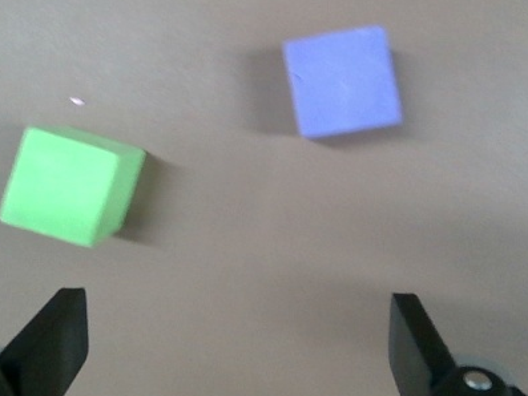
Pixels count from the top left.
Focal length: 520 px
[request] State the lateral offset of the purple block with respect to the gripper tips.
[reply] Around 5.1 cm to the right.
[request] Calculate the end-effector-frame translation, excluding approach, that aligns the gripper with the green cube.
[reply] Needs 10.8 cm to the left and 1.7 cm up to point at the green cube.
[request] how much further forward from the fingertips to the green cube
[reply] The green cube is 14.5 cm ahead.
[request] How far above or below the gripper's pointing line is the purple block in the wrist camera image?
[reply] 8.1 cm up in the wrist view.
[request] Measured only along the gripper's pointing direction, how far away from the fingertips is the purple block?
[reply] The purple block: 15.0 cm.
